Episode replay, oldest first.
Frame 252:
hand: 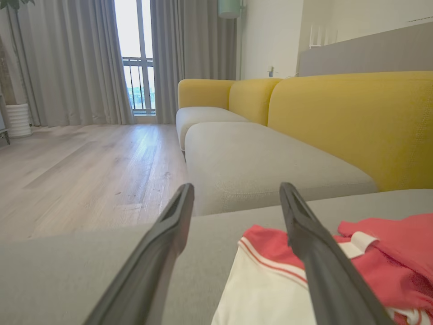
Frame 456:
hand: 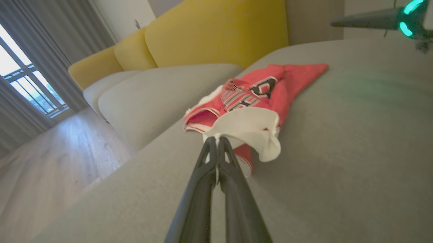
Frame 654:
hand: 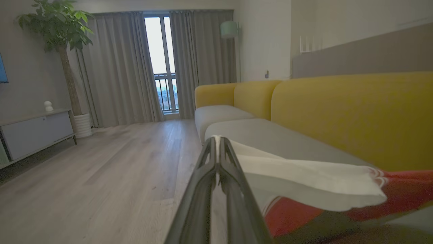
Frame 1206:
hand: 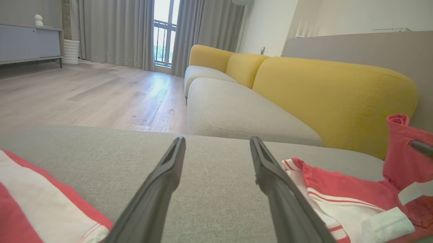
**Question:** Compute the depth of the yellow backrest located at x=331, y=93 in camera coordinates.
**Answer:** Approx. 0.77 m.

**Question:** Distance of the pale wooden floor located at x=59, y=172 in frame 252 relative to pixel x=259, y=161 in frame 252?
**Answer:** Approx. 1.53 m.

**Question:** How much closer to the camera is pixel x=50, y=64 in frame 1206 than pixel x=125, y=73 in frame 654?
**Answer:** 0.90 m.

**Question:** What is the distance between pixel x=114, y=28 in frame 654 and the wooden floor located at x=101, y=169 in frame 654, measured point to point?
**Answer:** Approx. 2.76 m.

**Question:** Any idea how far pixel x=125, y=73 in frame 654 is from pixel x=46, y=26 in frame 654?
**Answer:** Approx. 1.27 m.

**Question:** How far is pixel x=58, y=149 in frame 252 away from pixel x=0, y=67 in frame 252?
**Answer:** Approx. 1.23 m.

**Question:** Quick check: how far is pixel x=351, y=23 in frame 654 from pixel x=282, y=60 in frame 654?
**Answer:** Approx. 0.63 m.

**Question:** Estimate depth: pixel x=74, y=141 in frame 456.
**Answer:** Approx. 1.69 m.

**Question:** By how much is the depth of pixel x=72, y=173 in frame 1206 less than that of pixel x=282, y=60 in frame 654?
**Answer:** 1.54 m.

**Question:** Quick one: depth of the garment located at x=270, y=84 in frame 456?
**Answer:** Approx. 0.31 m.

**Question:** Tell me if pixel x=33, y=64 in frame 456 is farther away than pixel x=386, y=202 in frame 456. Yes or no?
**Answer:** Yes.

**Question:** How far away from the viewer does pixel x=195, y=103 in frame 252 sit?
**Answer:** Approx. 2.74 m.

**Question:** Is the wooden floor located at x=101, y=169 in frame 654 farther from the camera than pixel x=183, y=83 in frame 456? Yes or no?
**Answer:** Yes.

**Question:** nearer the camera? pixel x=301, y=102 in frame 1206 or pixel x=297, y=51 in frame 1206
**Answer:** Pixel x=301, y=102 in frame 1206.

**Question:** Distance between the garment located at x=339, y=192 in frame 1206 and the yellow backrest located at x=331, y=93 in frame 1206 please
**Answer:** Approx. 0.67 m.

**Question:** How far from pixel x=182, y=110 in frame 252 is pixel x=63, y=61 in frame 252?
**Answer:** Approx. 2.00 m.

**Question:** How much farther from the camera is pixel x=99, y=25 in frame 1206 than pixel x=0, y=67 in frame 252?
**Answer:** 0.47 m.

